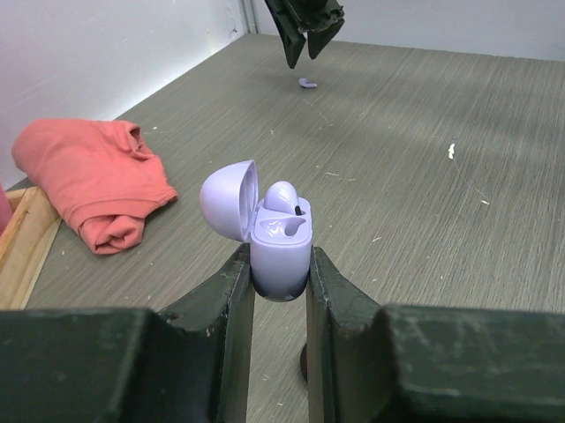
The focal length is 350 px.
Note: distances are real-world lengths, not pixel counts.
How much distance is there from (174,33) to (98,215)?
492mm

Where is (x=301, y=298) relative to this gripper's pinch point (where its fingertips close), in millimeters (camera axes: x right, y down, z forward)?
(20, 62, 168)

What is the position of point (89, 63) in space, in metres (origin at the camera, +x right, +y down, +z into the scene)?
(-0.334, -0.258, 0.592)

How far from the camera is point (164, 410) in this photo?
0.045m

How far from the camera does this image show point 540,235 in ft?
1.060

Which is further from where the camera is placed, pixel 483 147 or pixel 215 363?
pixel 483 147

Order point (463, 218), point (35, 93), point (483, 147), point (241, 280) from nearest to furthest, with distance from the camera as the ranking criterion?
point (241, 280) < point (463, 218) < point (483, 147) < point (35, 93)

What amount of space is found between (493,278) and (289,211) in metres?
0.258

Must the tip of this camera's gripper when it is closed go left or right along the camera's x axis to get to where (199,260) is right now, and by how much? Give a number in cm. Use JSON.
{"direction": "left", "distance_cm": 8.6}

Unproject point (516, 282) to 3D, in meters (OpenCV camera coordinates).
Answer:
(0.202, 0.060, 0.295)

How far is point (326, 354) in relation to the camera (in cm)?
7.4

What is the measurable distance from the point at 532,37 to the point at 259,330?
64.5 cm

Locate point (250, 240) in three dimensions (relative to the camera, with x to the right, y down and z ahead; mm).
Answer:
(-11, 9, 116)

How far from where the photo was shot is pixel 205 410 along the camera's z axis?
0.065 meters

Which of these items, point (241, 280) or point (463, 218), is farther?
point (463, 218)

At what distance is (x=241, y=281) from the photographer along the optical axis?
102mm

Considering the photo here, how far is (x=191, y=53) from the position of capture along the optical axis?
75.2 centimetres

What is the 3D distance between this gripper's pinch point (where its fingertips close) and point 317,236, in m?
0.219

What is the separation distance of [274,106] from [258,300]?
354 mm

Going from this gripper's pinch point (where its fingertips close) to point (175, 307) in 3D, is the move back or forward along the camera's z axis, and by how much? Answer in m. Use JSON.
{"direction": "back", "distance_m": 0.068}

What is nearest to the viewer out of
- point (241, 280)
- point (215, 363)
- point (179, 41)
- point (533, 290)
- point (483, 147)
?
point (215, 363)

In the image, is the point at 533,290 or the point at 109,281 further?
the point at 109,281

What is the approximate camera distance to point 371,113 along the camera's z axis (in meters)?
0.511

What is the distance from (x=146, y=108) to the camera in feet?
2.077

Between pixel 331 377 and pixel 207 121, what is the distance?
55.1 cm

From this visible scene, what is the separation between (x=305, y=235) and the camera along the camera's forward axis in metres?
0.112

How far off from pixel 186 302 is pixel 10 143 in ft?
2.023
